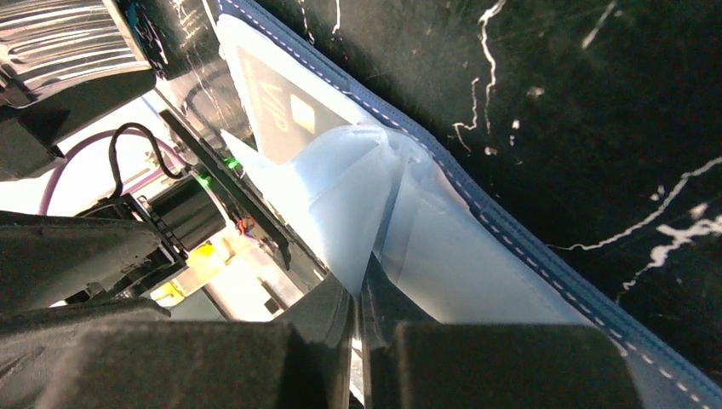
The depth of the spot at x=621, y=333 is 68 mm.
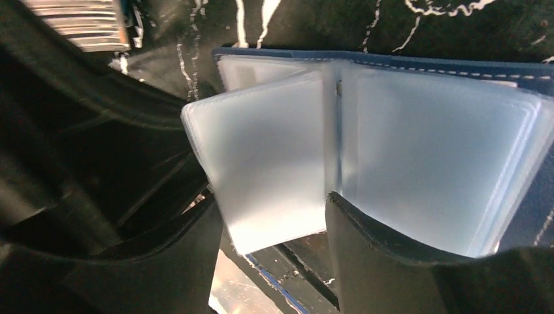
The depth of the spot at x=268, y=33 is 132 mm.
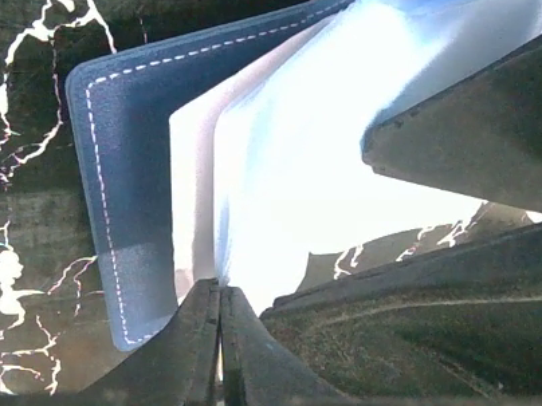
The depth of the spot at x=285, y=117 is 160 mm.
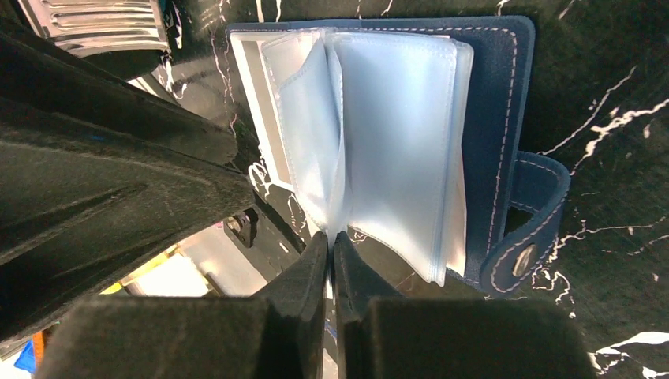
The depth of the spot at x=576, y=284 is 121 mm.
